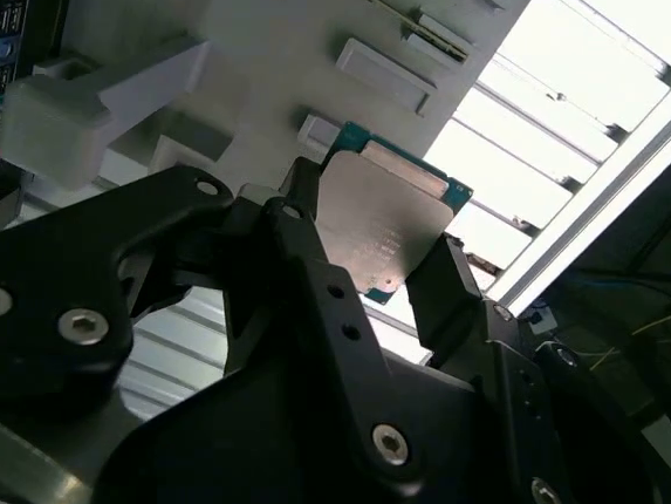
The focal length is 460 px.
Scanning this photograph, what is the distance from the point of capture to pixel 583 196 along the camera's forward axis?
30.2 centimetres

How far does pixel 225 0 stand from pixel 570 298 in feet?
4.41

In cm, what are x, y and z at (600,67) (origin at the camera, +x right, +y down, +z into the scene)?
(15.4, -10.7, 26.1)

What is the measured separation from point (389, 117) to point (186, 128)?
0.397 ft

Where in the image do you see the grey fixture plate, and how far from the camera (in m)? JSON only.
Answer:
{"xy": [264, 42], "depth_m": 0.257}

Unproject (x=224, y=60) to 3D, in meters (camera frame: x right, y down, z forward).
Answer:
(-0.064, -0.110, 0.263)

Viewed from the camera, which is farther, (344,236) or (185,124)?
(185,124)

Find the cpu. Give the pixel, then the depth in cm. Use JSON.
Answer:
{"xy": [389, 222], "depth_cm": 14.2}

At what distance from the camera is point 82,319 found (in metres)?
0.06

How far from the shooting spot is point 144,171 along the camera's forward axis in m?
0.31

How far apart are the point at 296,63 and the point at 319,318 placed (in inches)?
8.68

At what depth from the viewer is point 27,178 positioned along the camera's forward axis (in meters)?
0.31

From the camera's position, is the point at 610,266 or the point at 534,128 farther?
the point at 610,266

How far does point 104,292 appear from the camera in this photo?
0.225 feet

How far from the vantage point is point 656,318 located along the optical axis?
1.37m

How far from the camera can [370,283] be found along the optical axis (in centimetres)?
15.5

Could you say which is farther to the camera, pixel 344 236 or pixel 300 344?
pixel 344 236

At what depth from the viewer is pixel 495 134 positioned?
0.28 meters

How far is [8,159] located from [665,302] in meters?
1.60
